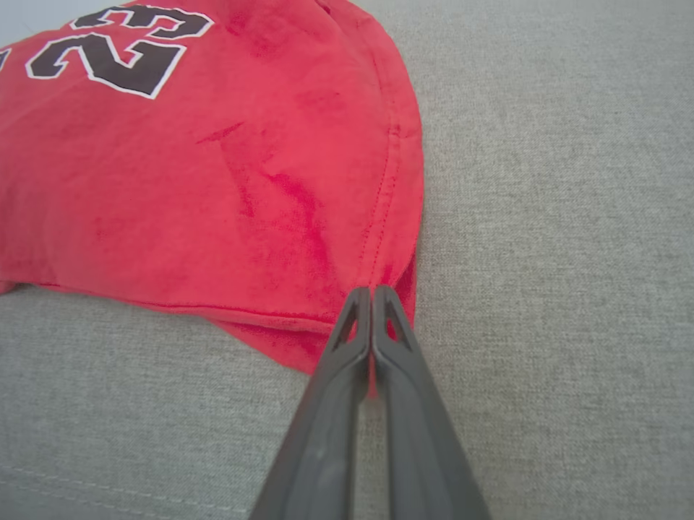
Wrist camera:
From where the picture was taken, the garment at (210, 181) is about 170mm away.
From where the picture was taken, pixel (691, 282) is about 104mm away.
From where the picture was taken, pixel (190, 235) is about 157mm away.
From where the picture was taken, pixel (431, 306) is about 121mm away.
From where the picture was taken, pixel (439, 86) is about 191mm away.
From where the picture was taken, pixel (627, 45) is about 183mm away.
